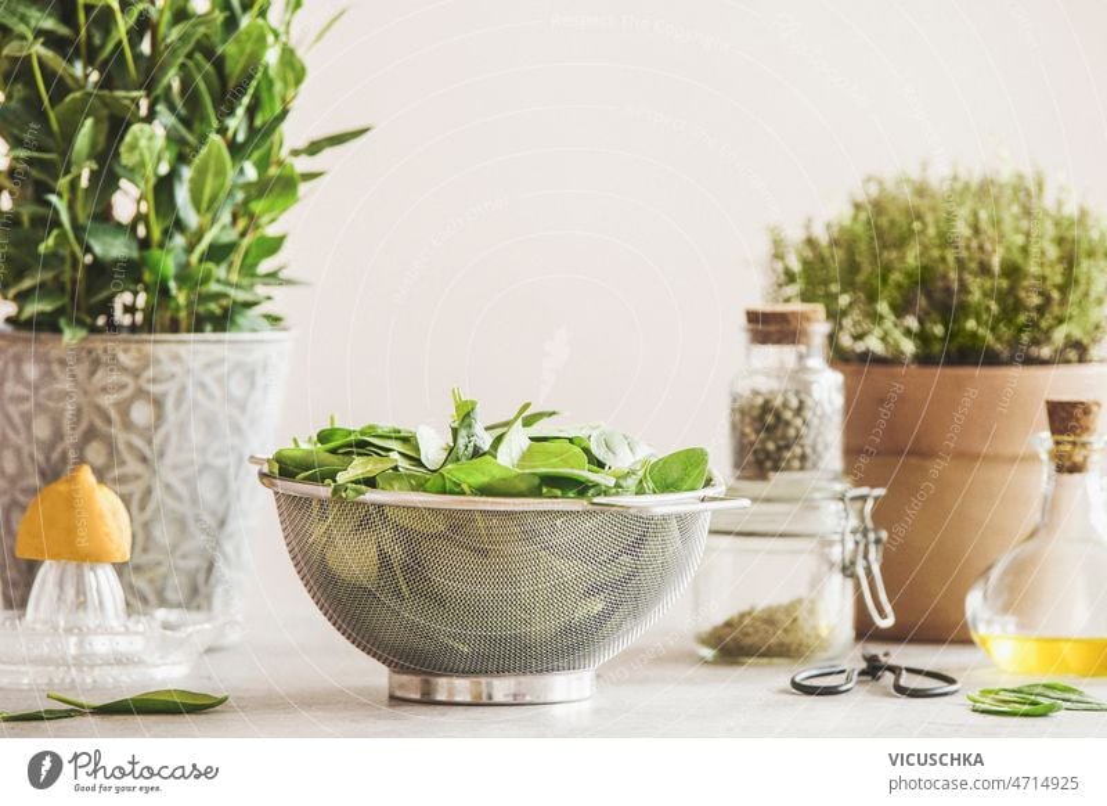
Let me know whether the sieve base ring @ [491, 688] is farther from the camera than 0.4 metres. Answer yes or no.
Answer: yes
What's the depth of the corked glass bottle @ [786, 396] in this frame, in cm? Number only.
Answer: 122
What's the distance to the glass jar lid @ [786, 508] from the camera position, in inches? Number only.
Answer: 48
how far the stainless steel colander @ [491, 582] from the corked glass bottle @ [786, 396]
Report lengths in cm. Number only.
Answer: 23
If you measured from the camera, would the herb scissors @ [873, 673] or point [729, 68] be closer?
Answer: herb scissors @ [873, 673]
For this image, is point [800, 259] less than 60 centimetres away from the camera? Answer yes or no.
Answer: no
